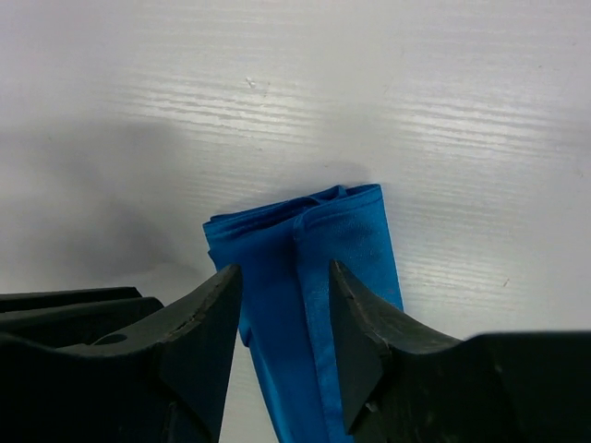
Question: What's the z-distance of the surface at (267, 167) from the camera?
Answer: 7.8 inches

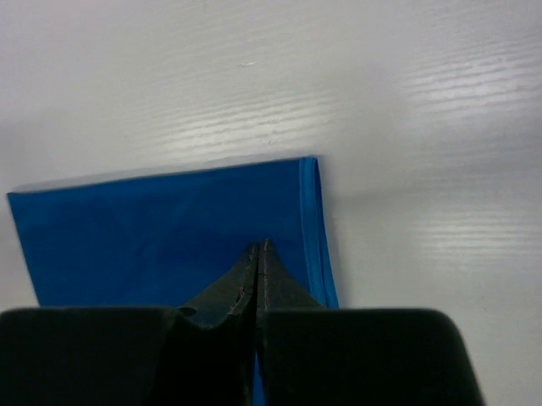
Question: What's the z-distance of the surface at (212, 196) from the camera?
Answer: 8.5 inches

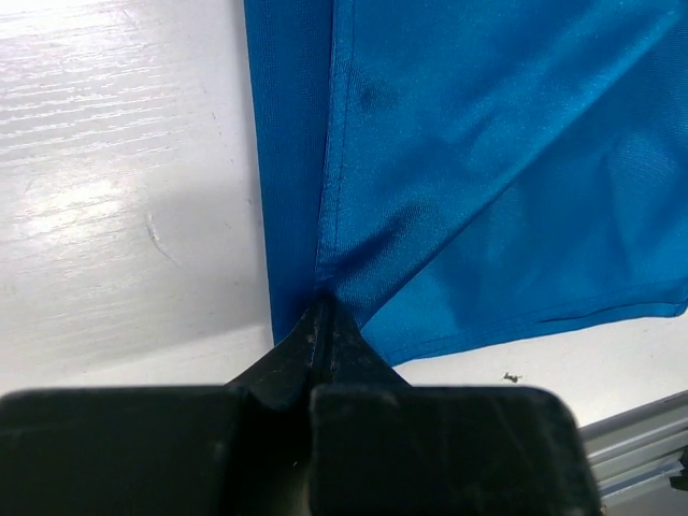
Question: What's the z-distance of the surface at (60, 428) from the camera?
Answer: 1.3 inches

